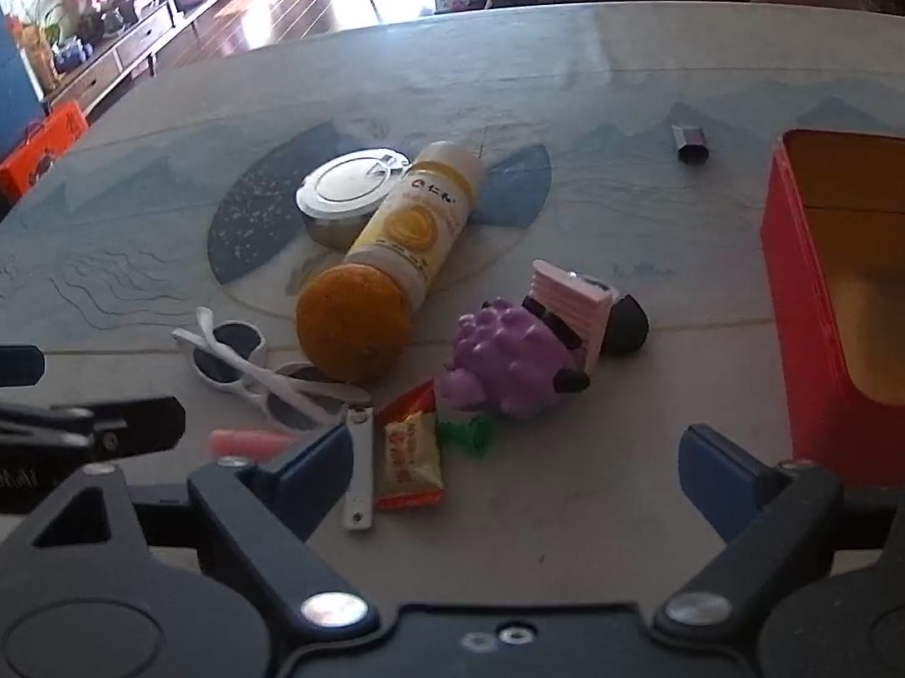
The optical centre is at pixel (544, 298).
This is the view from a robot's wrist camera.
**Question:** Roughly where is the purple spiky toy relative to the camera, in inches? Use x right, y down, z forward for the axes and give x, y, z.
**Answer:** -0.2, 1.2, 9.3

